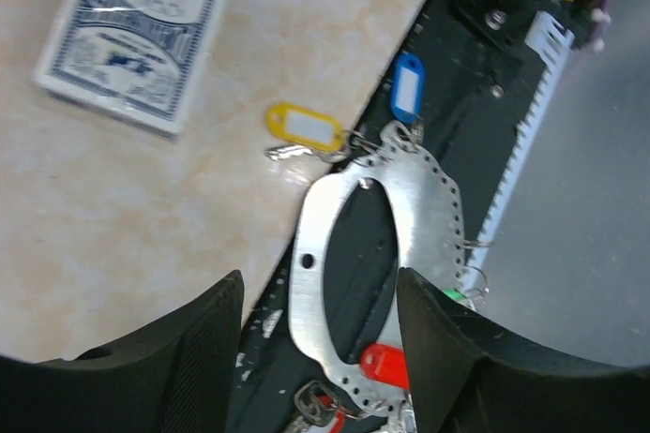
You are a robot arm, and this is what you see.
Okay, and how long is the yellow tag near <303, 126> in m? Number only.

0.050

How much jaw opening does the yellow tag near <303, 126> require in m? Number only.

0.022

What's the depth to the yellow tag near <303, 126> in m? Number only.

0.245

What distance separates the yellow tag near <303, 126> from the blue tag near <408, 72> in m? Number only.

0.087

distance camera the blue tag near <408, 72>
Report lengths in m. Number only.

0.274

